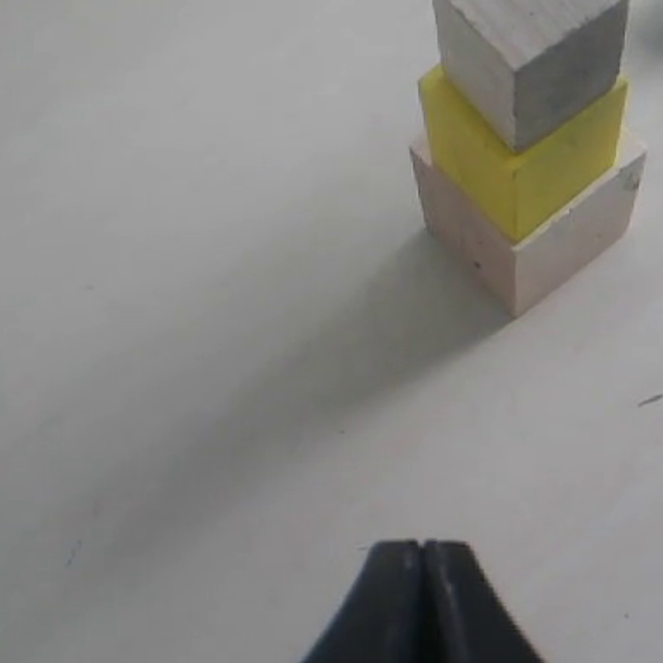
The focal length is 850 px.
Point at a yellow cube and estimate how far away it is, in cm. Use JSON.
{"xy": [518, 190], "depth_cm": 34.2}
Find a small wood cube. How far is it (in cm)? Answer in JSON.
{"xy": [525, 269], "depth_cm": 41.0}
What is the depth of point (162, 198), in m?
0.503
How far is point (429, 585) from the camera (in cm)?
10.1
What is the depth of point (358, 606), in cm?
9.5
